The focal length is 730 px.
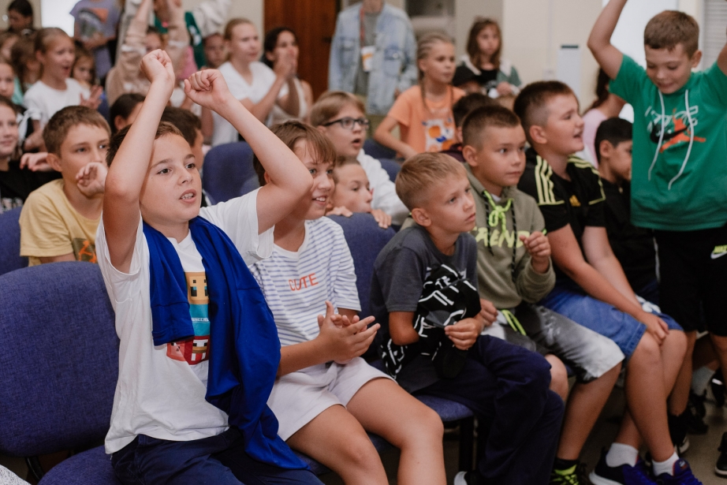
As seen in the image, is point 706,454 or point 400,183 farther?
point 706,454

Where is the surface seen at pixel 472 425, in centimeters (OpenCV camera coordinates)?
(31, 53, 211)

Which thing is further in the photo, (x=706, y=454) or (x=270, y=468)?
(x=706, y=454)

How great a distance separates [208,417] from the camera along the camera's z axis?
1.47 metres

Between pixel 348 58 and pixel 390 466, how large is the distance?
338cm

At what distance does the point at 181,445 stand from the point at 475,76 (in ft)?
12.2

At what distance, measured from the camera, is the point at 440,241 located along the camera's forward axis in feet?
6.70

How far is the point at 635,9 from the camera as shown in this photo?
5398 mm

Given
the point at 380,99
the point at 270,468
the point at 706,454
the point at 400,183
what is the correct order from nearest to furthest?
the point at 270,468 → the point at 400,183 → the point at 706,454 → the point at 380,99

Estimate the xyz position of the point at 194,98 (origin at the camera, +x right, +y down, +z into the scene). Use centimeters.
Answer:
(-35, -29, 150)

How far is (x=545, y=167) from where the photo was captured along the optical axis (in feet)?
8.13

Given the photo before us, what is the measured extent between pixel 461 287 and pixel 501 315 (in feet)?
1.27

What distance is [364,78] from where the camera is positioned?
506 cm

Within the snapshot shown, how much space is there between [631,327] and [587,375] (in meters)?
0.23

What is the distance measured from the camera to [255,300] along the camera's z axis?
1.51 m

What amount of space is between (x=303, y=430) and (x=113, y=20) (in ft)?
11.6

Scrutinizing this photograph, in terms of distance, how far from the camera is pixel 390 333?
6.41 feet

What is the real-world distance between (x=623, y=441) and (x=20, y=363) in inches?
70.9

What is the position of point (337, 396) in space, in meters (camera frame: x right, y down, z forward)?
(-0.06, 0.38, 1.81)

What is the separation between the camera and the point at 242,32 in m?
4.15

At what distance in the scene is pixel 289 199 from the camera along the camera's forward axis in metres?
1.53

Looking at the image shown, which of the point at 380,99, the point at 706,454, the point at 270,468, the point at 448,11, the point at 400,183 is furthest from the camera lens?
the point at 448,11

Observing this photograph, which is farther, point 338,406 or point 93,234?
point 93,234
